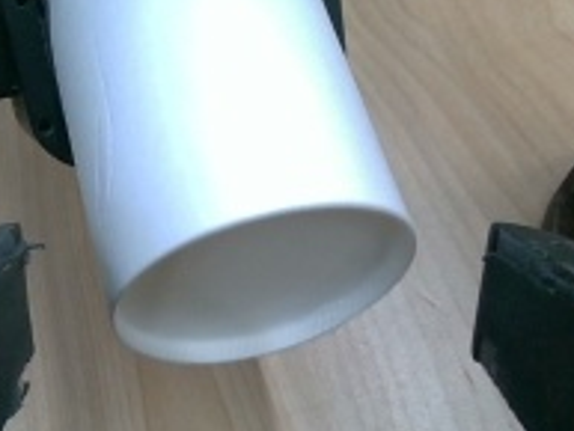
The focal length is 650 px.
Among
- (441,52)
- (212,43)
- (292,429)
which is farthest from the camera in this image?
(441,52)

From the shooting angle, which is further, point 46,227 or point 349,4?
point 349,4

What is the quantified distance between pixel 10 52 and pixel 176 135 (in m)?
0.058

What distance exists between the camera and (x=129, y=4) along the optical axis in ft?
0.357

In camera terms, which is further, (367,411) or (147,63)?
(367,411)

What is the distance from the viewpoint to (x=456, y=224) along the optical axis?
8.62 inches

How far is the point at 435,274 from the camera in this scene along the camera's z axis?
209mm

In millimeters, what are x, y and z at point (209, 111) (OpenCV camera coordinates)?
(-12, -16, 99)

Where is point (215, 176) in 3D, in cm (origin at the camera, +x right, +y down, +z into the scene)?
(-1.1, -0.6, 9.5)

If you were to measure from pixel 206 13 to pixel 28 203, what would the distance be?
138 mm

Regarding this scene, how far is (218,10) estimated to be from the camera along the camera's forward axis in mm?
107

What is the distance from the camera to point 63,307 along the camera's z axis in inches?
7.73

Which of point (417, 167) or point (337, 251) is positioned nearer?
point (337, 251)

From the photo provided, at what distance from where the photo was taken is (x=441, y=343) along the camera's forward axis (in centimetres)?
19.6

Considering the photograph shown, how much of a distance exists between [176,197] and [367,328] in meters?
0.115

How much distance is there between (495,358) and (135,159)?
0.062 m

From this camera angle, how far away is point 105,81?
0.107 meters

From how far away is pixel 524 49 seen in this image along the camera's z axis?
26.4 cm

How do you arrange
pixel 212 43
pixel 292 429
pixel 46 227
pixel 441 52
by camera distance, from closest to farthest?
pixel 212 43, pixel 292 429, pixel 46 227, pixel 441 52

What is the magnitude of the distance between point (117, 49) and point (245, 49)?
22 millimetres

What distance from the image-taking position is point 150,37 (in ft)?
0.346

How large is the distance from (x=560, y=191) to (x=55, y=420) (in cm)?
17.0

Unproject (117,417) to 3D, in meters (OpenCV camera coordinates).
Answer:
(-0.049, 0.058, 0.179)
